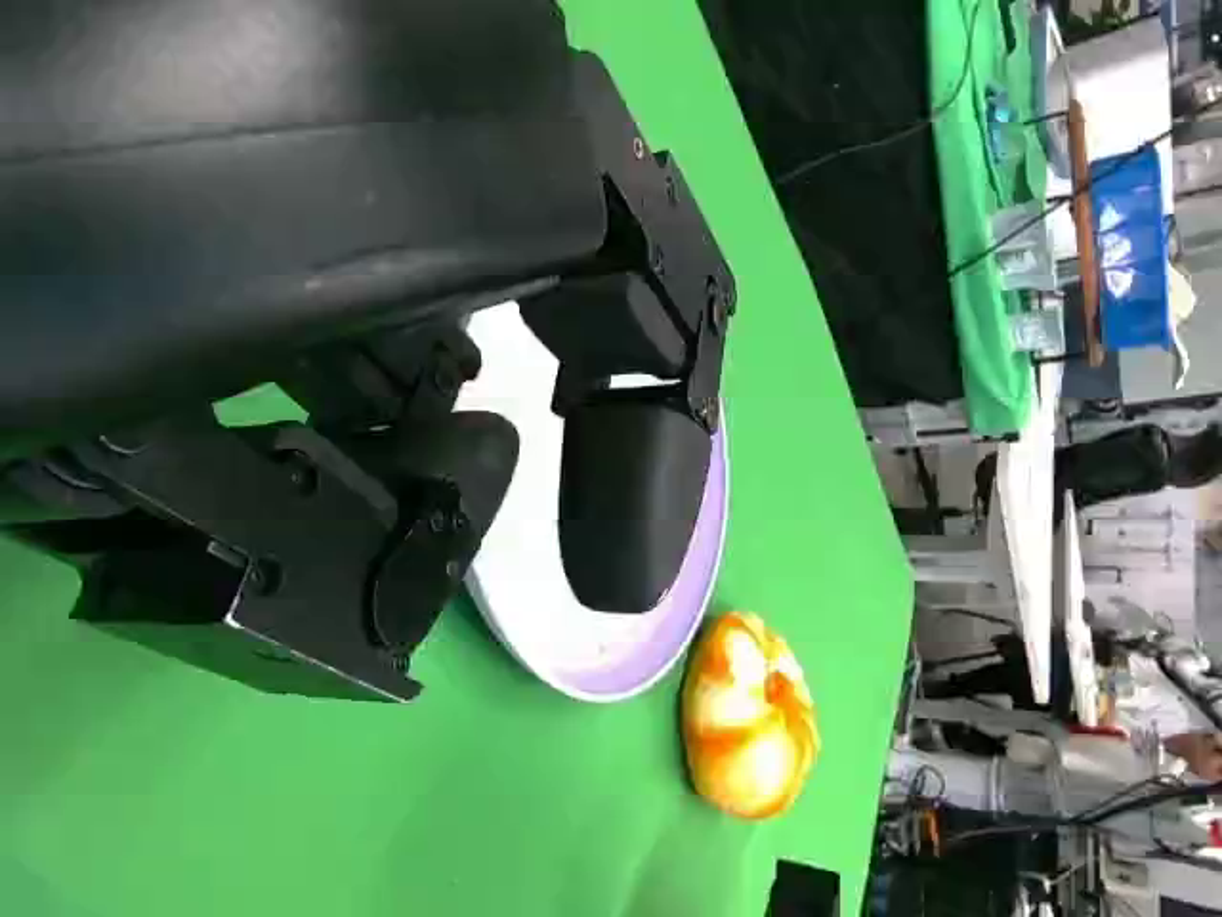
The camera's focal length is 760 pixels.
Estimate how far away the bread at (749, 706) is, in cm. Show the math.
Physical size ≈ 10.5 cm
Opposite edges: (749, 612), (749, 818)
Apparent size = 818 - 612 = 206 px
Distance from the camera = focal length · physical size / apparent size = 760 · 10.5 / 206 = 38.7 cm
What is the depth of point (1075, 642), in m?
2.682
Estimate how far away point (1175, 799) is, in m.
2.468
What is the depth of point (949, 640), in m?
3.503
